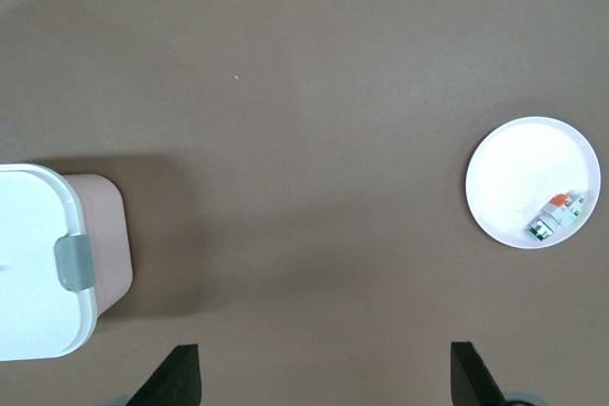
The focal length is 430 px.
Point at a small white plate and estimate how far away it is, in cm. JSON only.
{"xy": [533, 158], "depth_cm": 59.8}
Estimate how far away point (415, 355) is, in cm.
65.3
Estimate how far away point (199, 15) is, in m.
0.600
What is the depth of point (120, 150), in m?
0.633
